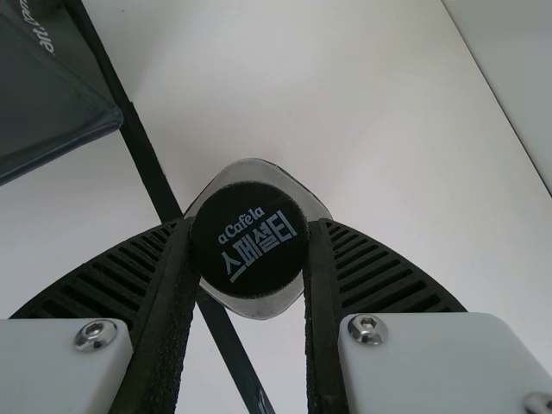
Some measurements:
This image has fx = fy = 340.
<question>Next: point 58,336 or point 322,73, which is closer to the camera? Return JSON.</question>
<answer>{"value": "point 58,336"}</answer>
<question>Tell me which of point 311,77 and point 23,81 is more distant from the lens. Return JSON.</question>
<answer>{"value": "point 311,77"}</answer>
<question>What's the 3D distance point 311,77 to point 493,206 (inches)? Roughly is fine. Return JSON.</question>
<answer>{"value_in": 8}</answer>
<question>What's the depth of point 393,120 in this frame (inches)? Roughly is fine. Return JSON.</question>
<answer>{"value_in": 12}</answer>
